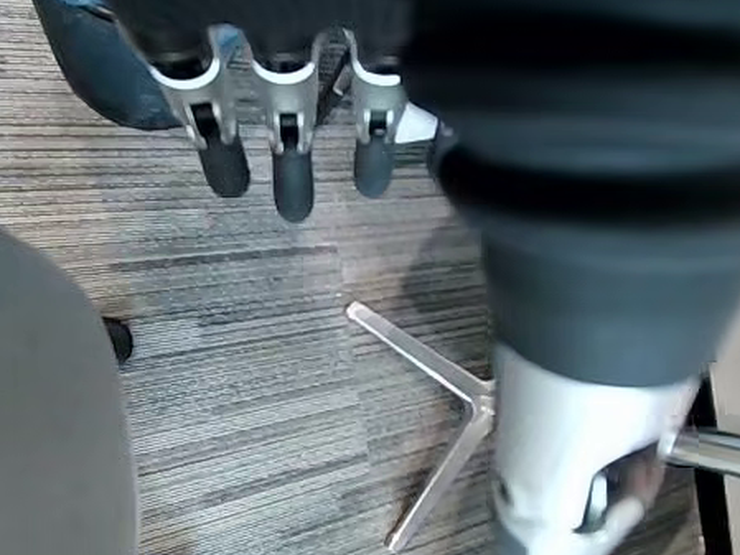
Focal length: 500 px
From where the camera stands, is the surface at x=383, y=12 or the surface at x=234, y=542 closer? That would be the surface at x=383, y=12.
Between the surface at x=585, y=333 and the surface at x=106, y=71, which is nearer the lens? the surface at x=585, y=333
Judging from the image, how far is the surface at x=234, y=542 from the surface at x=106, y=71 (mm)? About 509 millimeters, straight-line.
From this vantage point, how far off is the surface at x=379, y=270 (mm)? Approximately 675 millimeters.
Give an estimate of the distance between the surface at x=585, y=333 and the surface at x=686, y=152. Report lengths in mm. Looks like 23 millimeters.
Checking: how far is the surface at x=429, y=203 from the surface at x=383, y=12 (mm)? I get 668 millimeters.
Checking: how far is the surface at x=429, y=203 from my camera right now (mm)? 722 millimeters.
